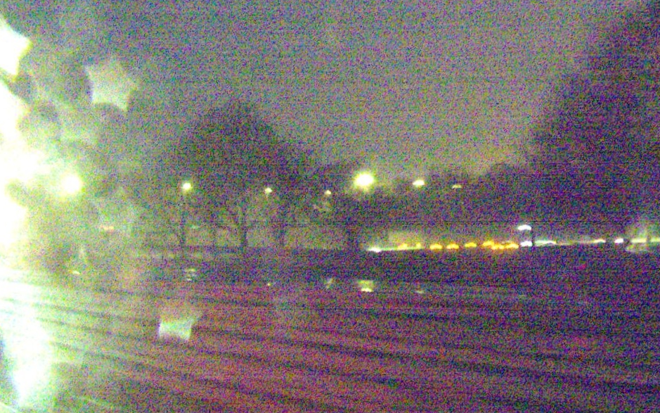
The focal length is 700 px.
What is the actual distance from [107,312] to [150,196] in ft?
196

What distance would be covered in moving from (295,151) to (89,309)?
6016 centimetres

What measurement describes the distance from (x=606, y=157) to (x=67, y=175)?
6495 centimetres

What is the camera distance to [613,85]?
25.9 metres

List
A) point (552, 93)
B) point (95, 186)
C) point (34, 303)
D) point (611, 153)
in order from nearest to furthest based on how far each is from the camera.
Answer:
point (34, 303) < point (611, 153) < point (552, 93) < point (95, 186)

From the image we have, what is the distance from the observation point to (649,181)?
30008 millimetres

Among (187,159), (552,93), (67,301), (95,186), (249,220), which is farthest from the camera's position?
(95,186)

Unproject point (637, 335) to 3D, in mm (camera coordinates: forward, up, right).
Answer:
(2627, -468, 1142)

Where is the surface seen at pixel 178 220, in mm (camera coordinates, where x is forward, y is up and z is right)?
(56804, -1127, -12415)

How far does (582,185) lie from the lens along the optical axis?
83.7 ft

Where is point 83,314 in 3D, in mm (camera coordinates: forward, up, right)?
(5537, -837, -1985)

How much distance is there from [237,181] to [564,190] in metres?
31.5

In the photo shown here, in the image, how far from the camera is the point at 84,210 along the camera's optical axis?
76455 millimetres

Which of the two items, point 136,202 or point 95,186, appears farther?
point 95,186

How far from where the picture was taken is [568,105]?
28.8 meters

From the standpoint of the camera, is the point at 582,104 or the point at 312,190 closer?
the point at 582,104

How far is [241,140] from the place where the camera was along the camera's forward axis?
54754 mm

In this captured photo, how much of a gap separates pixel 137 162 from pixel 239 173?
1130 cm

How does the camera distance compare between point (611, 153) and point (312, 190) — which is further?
point (312, 190)

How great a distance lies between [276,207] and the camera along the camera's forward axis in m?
56.5

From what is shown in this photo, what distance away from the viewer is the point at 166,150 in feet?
207

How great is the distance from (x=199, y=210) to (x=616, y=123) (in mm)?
37148

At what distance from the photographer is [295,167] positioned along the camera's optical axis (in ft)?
212
